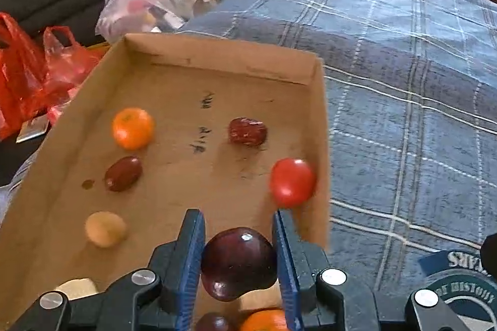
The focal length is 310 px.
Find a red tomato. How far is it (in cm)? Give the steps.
Pixel: (293, 179)
Edges: (292, 158), (292, 207)
Apparent size = 207 - 158 = 49 px
Actual size ≈ 3.4 cm
Distance = focal length * actual size / apparent size = 310 * 3.4 / 49 = 21.5 cm
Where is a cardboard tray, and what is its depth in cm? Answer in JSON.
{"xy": [195, 83], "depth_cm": 29.8}
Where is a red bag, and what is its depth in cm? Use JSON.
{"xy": [10, 63], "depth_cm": 69.6}
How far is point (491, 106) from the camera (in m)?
0.27
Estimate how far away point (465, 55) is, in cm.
34.0
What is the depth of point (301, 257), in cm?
8.9
